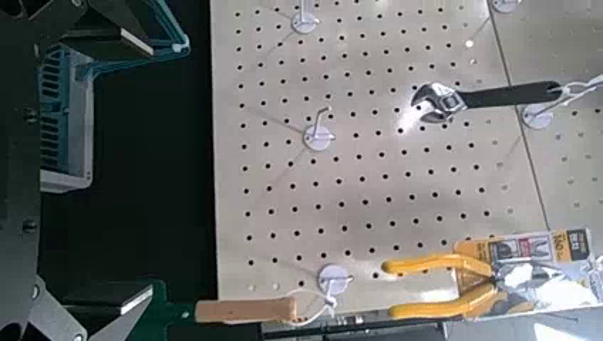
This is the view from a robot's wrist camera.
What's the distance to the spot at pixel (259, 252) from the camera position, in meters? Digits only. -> 0.367
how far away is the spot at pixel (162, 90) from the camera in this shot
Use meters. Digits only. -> 0.443
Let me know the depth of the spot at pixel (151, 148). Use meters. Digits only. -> 0.423
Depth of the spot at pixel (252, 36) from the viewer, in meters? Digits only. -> 0.434
